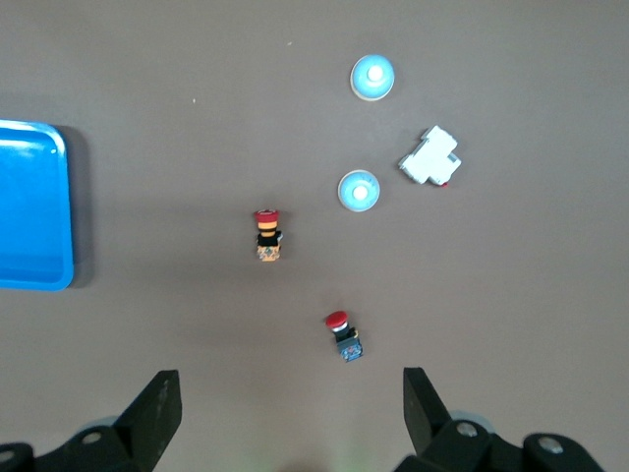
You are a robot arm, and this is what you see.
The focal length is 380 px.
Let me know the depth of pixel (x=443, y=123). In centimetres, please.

58.0 cm

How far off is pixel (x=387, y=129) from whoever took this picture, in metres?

0.584 m

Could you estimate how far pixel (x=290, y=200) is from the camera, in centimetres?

60.8 cm

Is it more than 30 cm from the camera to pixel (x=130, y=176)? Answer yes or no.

yes

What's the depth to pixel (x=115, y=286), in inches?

25.2 in

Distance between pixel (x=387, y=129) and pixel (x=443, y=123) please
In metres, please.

0.086 m

